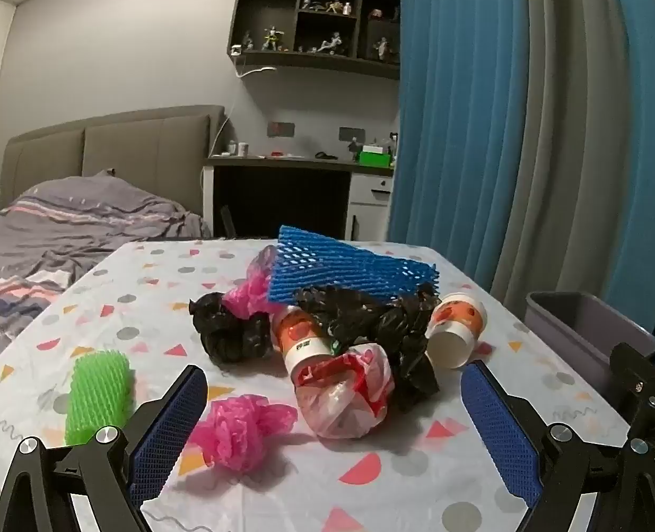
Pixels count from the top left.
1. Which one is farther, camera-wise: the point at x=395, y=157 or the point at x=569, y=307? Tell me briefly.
The point at x=395, y=157, I'd say.
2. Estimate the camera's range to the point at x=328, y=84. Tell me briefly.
It's about 1.85 m away.
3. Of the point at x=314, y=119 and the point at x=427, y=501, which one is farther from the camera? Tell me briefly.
The point at x=314, y=119 lies farther out.
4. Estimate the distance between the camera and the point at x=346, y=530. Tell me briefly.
0.16 m from the camera.
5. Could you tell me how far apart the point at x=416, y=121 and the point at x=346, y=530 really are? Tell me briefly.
Estimated: 1.43 m.
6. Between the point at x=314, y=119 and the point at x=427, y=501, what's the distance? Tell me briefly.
roughly 2.08 m
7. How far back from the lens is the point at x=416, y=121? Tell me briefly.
Estimated at 1.28 m.
